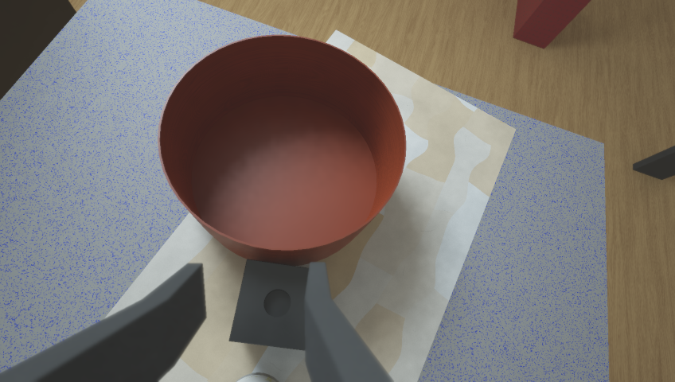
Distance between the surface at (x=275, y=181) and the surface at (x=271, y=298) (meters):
0.145
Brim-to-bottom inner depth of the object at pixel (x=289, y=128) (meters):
0.097
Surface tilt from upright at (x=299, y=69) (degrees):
1
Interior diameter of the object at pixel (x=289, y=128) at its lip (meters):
0.216
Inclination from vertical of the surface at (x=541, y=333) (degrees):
90
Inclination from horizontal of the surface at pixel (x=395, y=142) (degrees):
90
